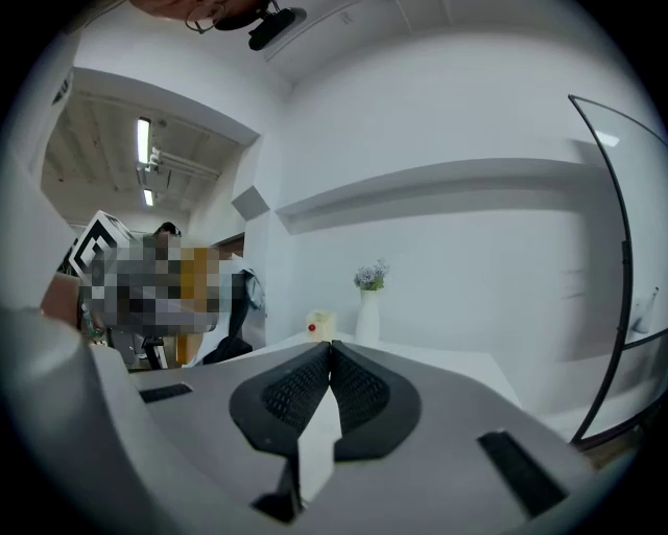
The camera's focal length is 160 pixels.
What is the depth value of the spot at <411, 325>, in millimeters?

668 mm.

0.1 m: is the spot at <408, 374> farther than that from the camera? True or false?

False.

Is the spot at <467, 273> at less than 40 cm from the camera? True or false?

False.

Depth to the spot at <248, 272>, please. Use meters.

0.722 m.

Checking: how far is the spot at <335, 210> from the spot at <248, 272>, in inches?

24.1 in.

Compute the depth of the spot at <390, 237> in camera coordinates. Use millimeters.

754 mm.

